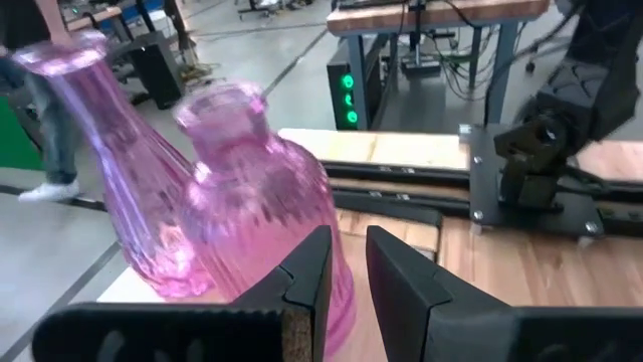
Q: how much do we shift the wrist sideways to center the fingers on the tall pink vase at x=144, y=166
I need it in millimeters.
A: From here, 101 mm to the left.
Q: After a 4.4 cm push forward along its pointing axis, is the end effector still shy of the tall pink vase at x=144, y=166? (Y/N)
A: Y.
